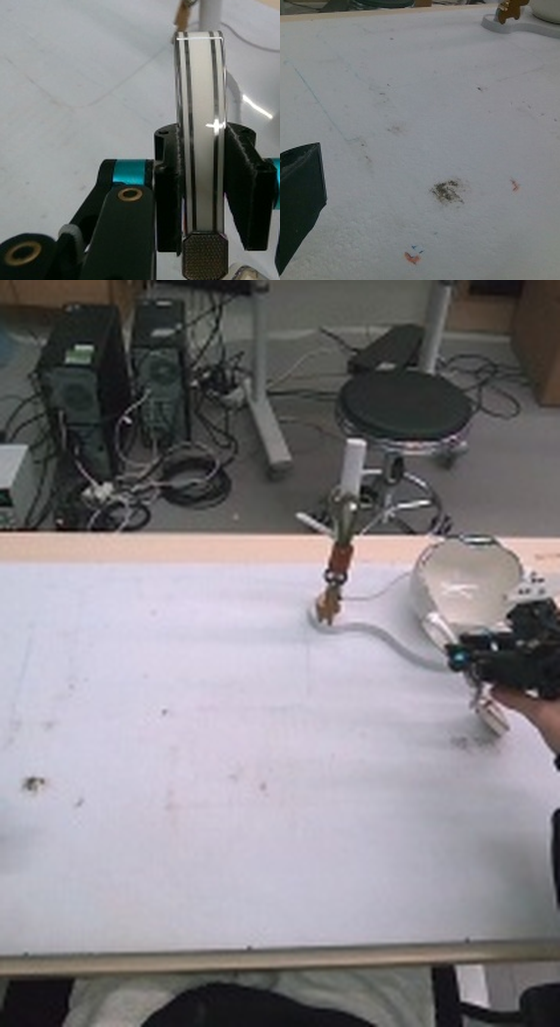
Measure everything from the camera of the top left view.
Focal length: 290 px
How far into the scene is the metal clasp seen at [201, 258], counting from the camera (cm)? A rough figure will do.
9 cm
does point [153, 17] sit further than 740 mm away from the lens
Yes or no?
no
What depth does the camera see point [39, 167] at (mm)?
239 mm
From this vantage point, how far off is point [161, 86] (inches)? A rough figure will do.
10 in
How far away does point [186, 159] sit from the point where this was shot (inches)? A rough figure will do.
4 in
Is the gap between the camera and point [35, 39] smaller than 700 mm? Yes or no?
yes
